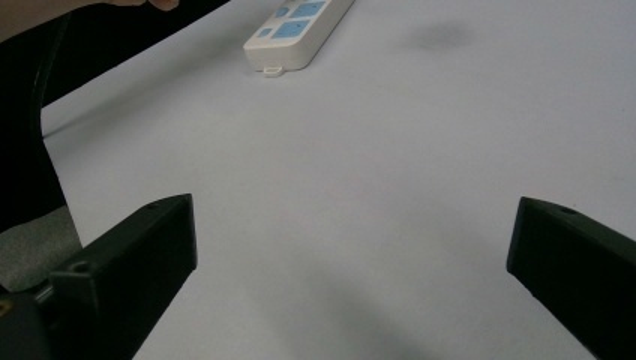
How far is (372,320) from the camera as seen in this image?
0.504ft

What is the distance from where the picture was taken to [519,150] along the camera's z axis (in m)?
0.191

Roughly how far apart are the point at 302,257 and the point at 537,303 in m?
0.114

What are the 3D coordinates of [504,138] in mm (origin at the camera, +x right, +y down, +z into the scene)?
(115, -25, 200)

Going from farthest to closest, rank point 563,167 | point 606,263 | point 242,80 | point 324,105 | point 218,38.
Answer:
point 218,38 > point 242,80 > point 324,105 > point 563,167 > point 606,263

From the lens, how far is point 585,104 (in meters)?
0.198

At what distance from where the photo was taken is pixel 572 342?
0.413 ft

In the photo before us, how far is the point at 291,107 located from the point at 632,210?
234 millimetres

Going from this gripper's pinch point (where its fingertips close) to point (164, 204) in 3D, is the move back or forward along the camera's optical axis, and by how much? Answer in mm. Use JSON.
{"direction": "back", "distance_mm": 28}

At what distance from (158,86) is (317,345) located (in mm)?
386

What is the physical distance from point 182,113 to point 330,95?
0.548 feet

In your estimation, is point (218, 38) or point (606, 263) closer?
point (606, 263)

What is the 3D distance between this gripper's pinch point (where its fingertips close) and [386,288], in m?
0.073

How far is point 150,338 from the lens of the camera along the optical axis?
181 mm

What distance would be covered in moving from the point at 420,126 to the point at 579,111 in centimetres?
9.3

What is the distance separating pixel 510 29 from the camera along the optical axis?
0.270 m

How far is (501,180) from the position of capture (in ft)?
0.595

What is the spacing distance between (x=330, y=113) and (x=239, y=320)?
0.169 meters

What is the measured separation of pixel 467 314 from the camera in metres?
0.143

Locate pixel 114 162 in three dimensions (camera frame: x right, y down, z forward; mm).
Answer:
(-200, -17, 320)

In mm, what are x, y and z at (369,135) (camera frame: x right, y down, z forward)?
(38, -32, 237)

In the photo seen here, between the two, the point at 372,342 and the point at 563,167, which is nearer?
the point at 372,342

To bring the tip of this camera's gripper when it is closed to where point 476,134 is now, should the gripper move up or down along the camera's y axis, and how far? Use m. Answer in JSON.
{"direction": "up", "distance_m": 0.036}

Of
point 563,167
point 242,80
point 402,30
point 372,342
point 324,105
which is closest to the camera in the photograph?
point 372,342

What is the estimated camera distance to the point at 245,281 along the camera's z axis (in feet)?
0.618

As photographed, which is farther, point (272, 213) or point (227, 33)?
point (227, 33)

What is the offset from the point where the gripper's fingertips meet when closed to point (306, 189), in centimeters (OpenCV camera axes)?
(-1.6, 0.0, 10.9)
